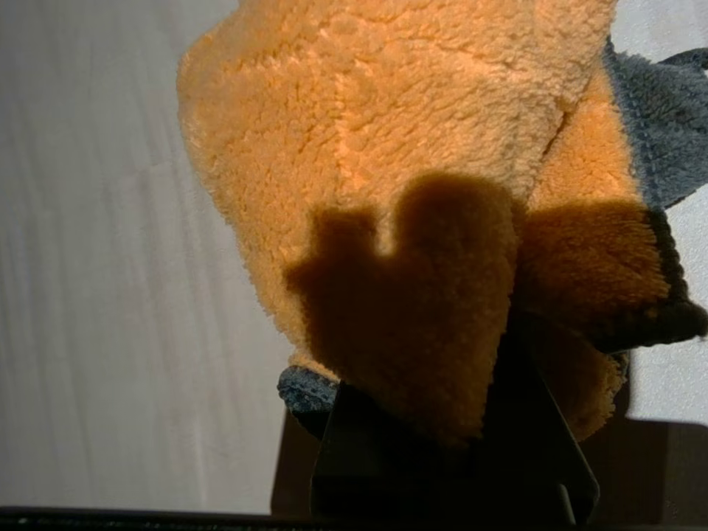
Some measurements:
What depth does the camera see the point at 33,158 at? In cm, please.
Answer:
18.7 centimetres
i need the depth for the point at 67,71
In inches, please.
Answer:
7.2 inches
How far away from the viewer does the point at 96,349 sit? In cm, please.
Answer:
17.7 centimetres
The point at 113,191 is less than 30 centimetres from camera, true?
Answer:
yes
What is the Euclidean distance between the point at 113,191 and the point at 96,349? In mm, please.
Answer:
57 millimetres
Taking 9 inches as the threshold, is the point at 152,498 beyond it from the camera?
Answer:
no
